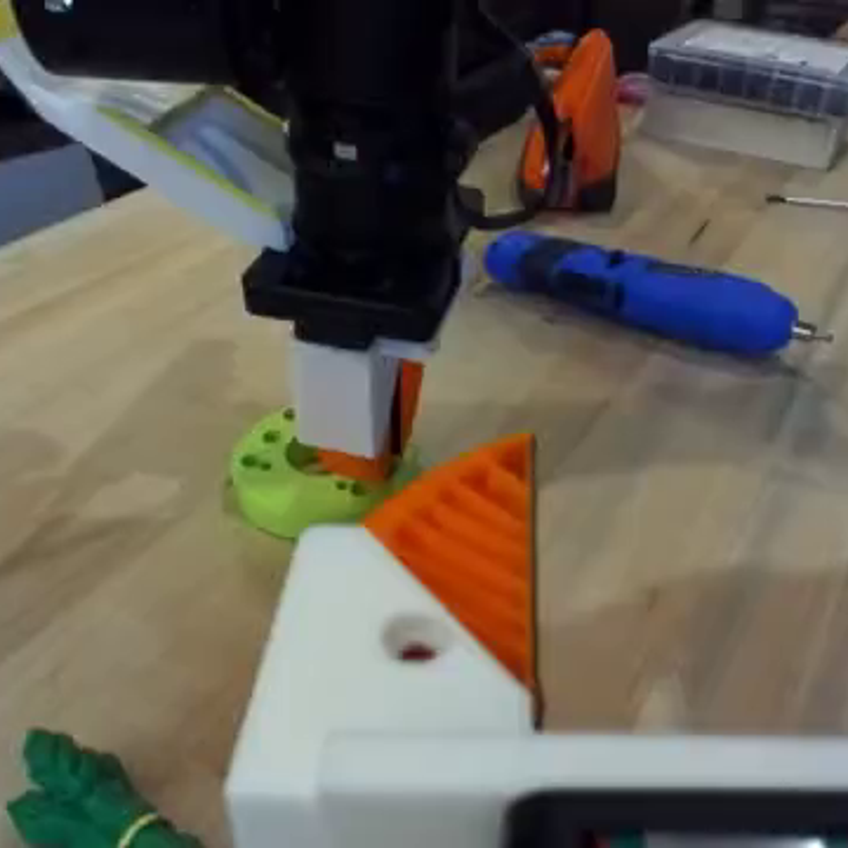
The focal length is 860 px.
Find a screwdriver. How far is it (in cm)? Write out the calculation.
Pixel: (641, 288)
Opposite edges: (484, 261), (813, 332)
Size in pixels = √((813 - 484)² + (332 - 261)²) = 337 px
True size ≈ 21.6 cm
Depth = focal length × true size / size in pixels = 860 × 21.6 / 337 = 55.1 cm
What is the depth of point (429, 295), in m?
0.300
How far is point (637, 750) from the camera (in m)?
0.102
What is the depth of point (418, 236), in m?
0.306
